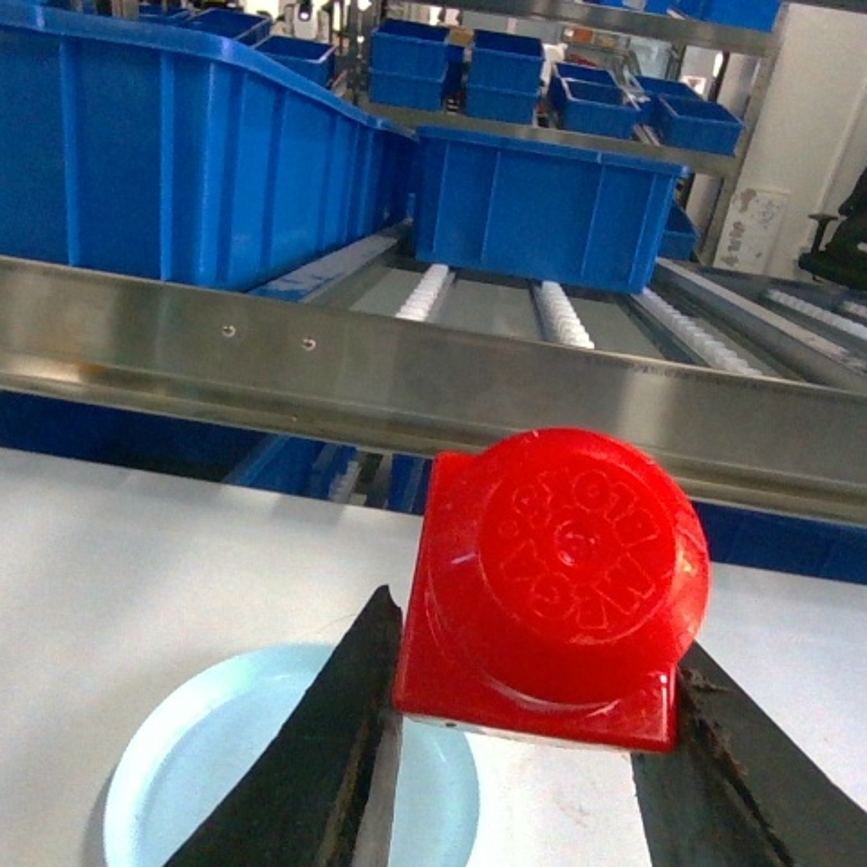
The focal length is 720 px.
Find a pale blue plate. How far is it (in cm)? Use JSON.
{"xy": [210, 730], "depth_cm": 39.8}
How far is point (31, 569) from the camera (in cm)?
49.4
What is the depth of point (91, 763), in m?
0.379
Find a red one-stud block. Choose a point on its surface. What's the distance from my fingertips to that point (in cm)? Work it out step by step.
Where the fingertips would meet: pixel (509, 610), depth ≈ 10.1 cm
Red one-stud block: pixel (564, 573), depth ≈ 7.1 cm
Forward = object depth - fingertip depth = 7.1 - 10.1 = -3.0 cm
Right of the fingertips ≈ 0.3 cm
Down from the fingertips ≈ -1.1 cm
Distance = sqrt(forward^2 + right^2 + down^2) = sqrt((-3.0)^2 + 0.3^2 + (-1.1)^2) = 3.2 cm
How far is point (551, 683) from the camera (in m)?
0.071
